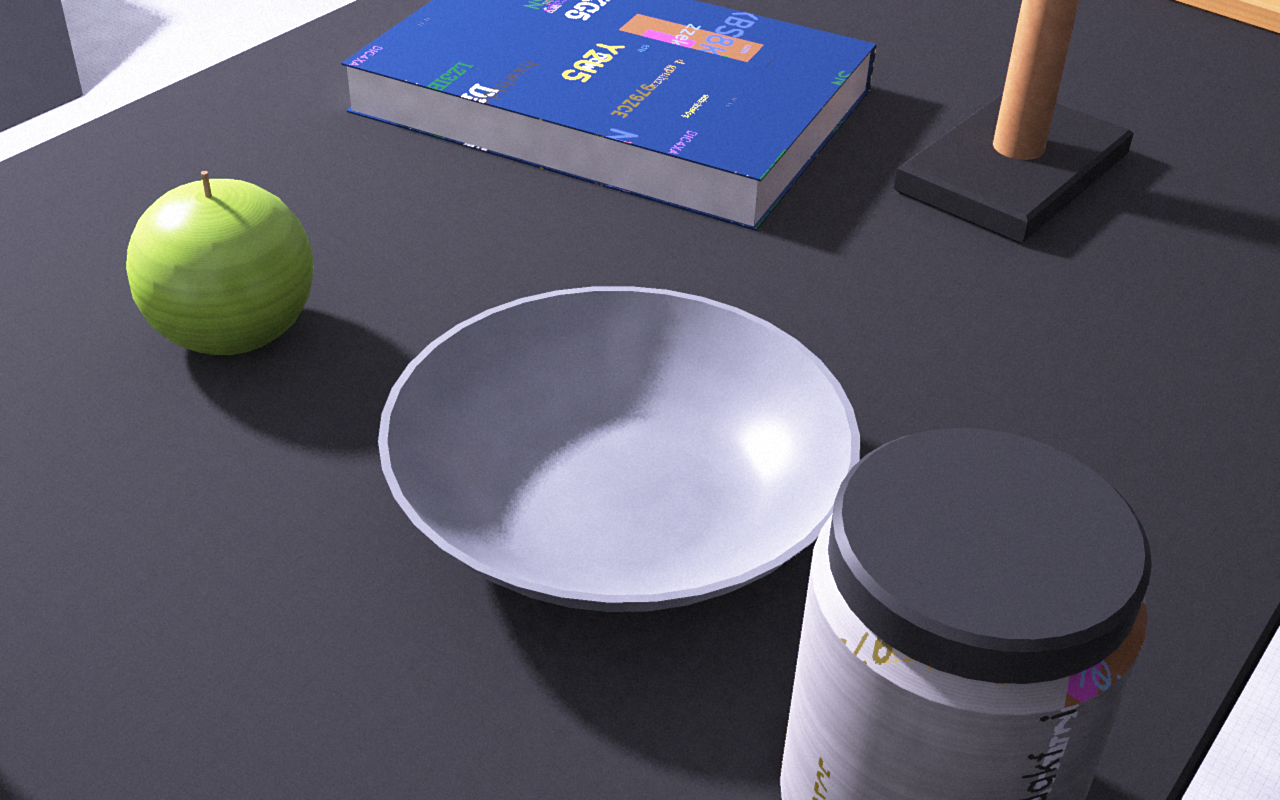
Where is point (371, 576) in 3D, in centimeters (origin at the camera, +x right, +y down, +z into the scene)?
(-9.0, 5.9, 49.7)

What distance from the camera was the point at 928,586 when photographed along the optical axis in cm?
34.4

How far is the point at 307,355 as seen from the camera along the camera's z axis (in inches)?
23.13

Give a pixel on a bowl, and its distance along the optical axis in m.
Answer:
[618, 446], 0.545 m

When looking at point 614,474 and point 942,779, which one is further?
point 614,474

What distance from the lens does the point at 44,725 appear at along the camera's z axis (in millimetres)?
446

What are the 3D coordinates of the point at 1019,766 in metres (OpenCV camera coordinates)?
(0.091, 0.087, 0.354)

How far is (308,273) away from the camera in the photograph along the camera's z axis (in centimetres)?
57.4

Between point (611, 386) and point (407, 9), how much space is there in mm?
362

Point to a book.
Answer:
[622, 93]

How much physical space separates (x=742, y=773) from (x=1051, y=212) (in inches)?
13.48

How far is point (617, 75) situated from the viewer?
71.9cm

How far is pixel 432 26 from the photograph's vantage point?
2.474ft

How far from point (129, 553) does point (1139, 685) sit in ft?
1.10

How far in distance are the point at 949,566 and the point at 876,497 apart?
0.03 meters

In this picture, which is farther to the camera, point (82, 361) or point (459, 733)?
point (82, 361)

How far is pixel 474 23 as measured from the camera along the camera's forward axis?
758mm

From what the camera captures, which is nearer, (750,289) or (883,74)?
(750,289)

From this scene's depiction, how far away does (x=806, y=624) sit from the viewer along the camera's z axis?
1.252 feet
